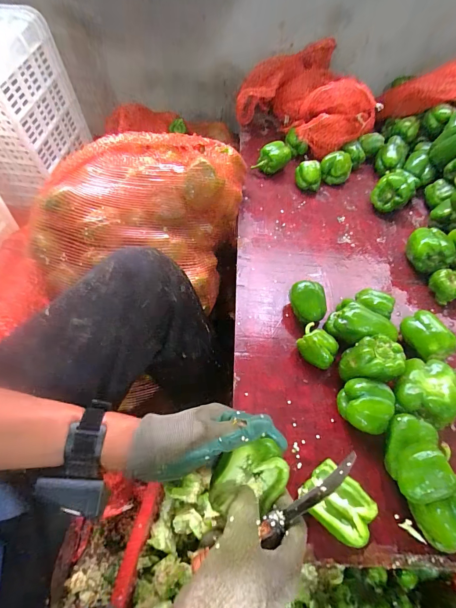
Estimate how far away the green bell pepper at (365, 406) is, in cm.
46.9
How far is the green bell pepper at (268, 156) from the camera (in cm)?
82.6
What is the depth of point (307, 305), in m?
0.542
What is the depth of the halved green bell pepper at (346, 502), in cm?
40.9
